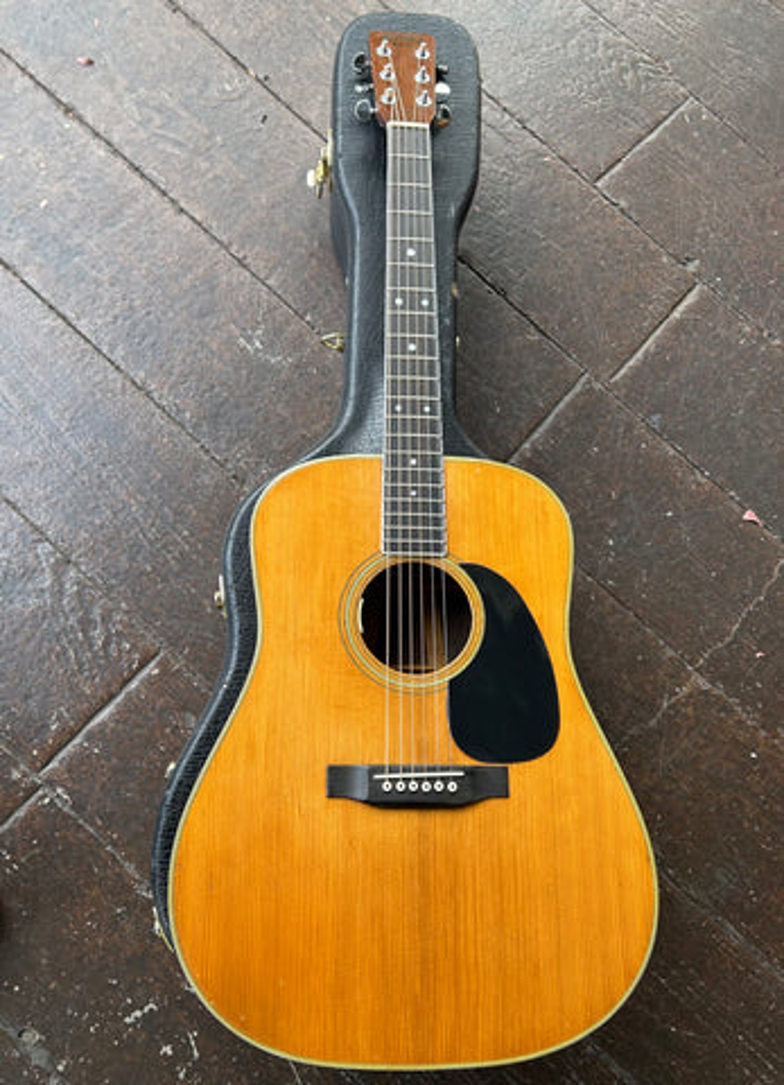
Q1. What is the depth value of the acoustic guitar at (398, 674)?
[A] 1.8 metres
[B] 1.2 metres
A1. B

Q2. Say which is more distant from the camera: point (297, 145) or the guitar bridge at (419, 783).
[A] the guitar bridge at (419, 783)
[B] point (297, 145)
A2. B

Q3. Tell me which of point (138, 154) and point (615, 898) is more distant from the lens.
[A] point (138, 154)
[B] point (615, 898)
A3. A

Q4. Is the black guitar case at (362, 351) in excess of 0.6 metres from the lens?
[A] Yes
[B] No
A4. A

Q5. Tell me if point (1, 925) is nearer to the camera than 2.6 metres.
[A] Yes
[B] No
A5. A

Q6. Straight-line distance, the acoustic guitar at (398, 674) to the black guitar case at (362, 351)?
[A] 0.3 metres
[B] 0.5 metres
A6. A

